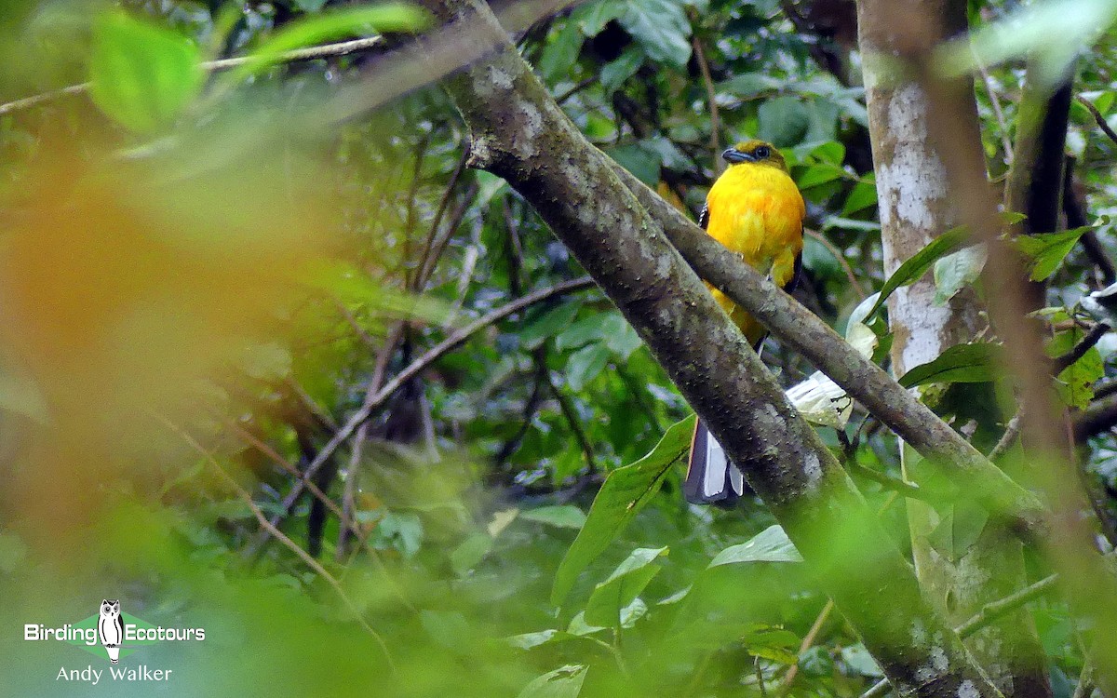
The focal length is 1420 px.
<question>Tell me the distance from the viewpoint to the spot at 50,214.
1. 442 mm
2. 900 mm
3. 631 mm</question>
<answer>3.</answer>
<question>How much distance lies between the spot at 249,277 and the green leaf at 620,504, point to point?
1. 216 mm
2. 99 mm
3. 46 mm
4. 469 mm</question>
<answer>4.</answer>
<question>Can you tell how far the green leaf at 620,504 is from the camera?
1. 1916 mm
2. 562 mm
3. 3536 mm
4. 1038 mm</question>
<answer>4.</answer>
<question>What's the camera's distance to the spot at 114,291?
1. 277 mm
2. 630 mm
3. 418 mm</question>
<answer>2.</answer>
